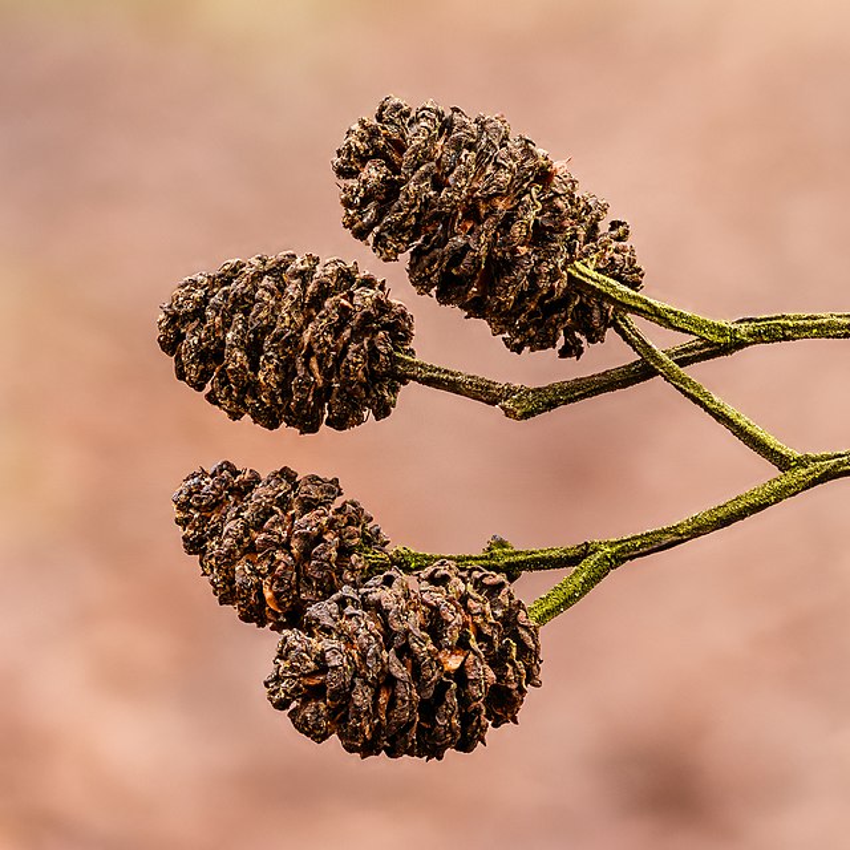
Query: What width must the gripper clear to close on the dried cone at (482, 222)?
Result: 0.4 inches.
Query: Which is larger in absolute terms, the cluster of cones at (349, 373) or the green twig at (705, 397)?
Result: The cluster of cones.
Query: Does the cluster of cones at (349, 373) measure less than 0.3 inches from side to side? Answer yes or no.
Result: No.
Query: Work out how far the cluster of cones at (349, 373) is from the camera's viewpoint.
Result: 4.9 inches.
